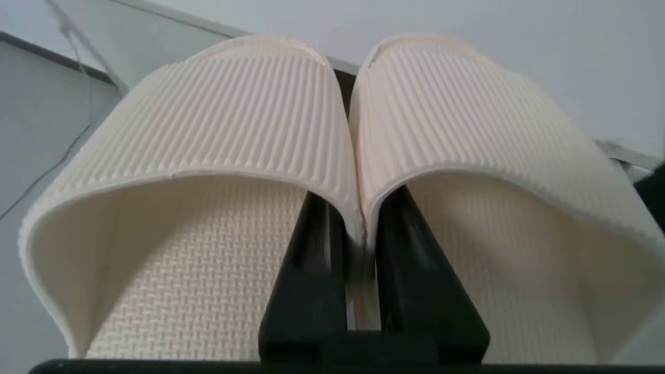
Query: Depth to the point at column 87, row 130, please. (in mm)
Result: 1260 mm
